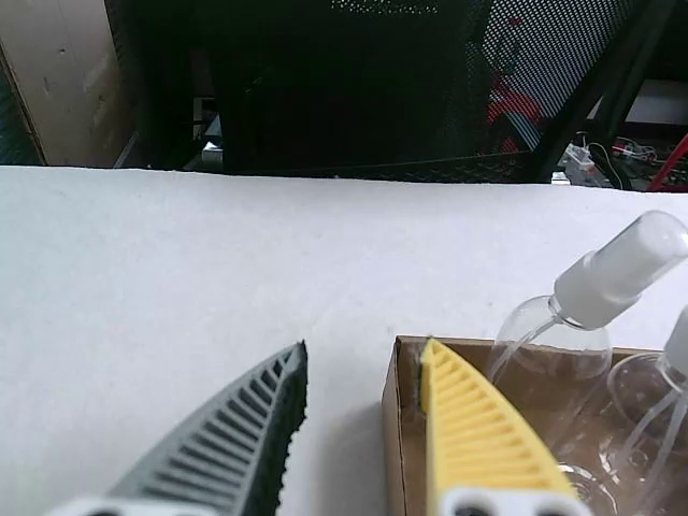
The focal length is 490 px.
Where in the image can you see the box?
[392, 429]

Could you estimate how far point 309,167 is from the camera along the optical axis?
640 mm

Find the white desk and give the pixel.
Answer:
(162, 270)

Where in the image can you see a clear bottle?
[533, 334]
